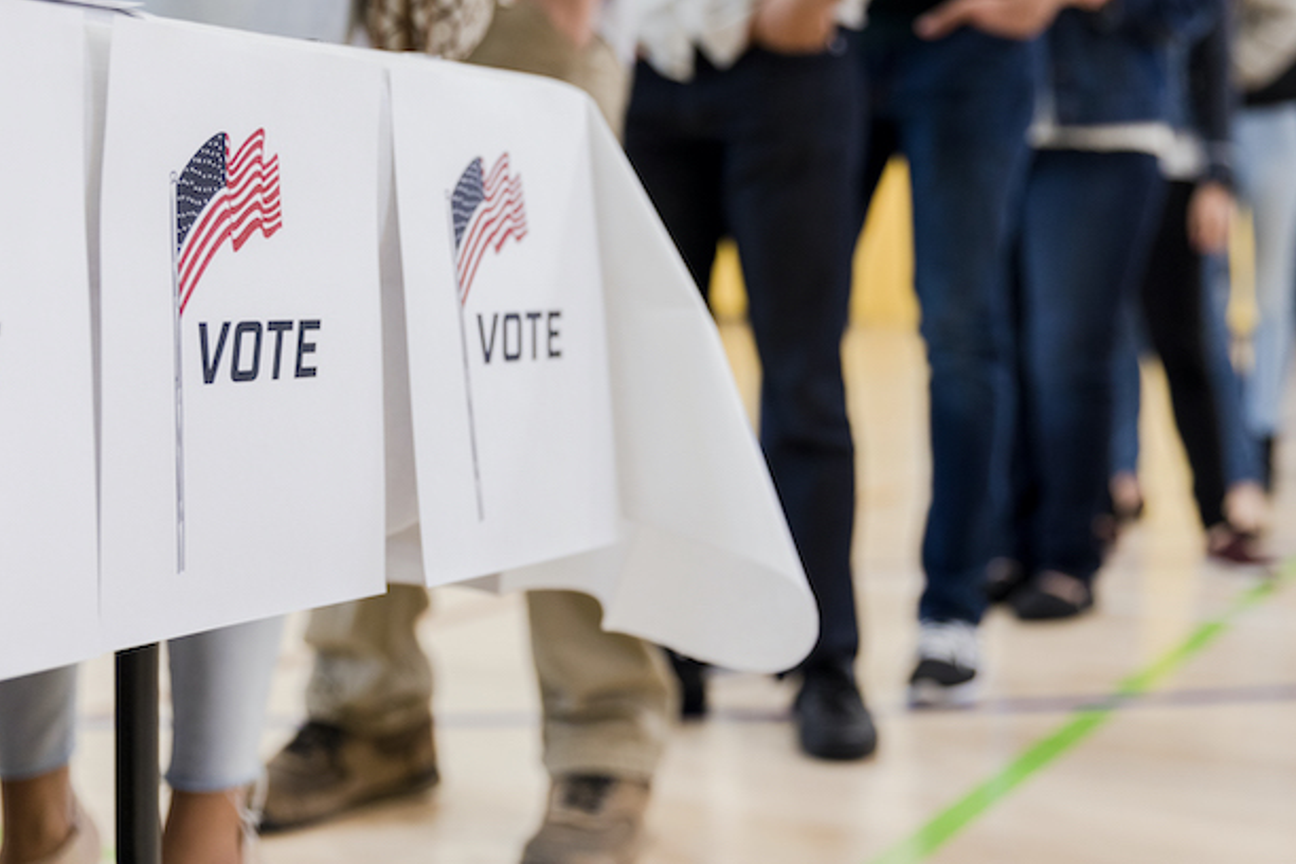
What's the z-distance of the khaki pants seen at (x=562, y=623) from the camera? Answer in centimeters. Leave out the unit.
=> 234.0
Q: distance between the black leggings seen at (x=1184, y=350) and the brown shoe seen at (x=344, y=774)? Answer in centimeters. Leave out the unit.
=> 224.4
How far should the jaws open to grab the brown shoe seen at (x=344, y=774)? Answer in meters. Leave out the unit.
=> 0.106
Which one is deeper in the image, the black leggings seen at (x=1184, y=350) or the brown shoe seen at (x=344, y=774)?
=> black leggings
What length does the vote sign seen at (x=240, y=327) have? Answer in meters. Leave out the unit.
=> 0.465
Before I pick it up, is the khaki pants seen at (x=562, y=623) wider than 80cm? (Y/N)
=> N
